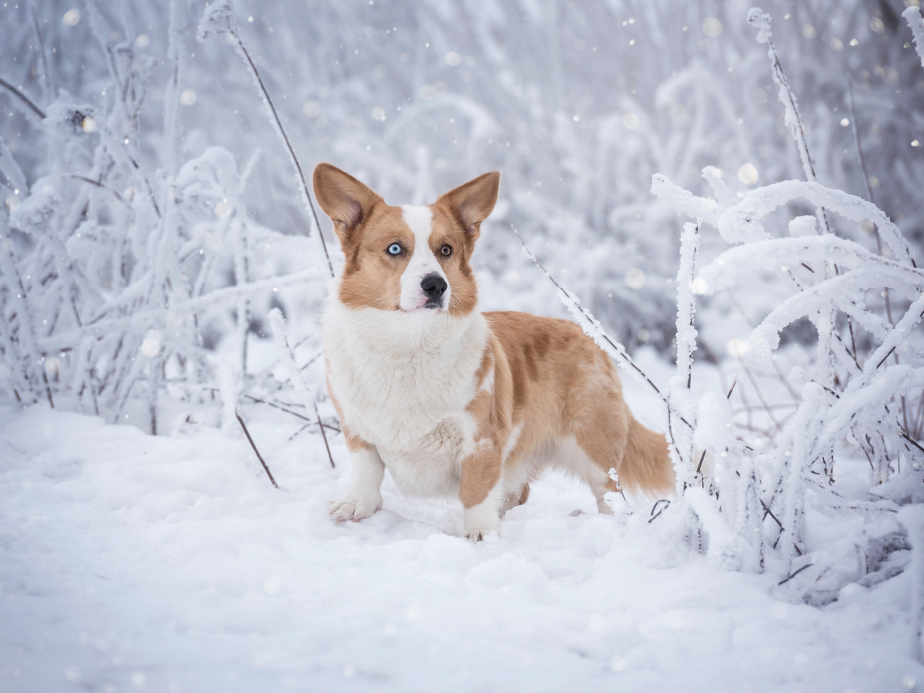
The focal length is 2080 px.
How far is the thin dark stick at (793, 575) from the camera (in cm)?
194.1
